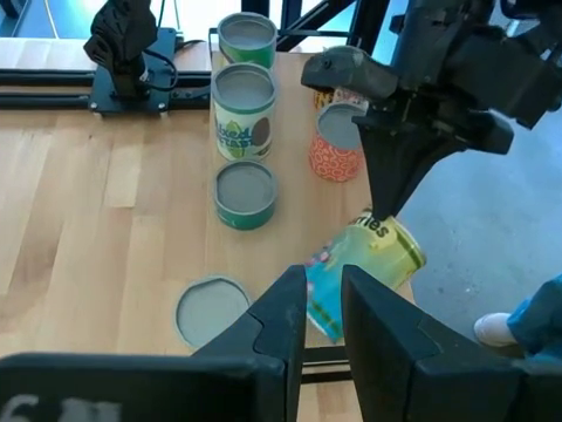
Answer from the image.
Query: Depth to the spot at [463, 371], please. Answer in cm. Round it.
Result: About 5 cm.
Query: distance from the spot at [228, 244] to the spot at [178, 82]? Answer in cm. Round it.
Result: About 41 cm.
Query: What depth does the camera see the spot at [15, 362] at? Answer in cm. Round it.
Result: About 4 cm.
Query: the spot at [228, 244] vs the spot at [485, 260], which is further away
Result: The spot at [485, 260].
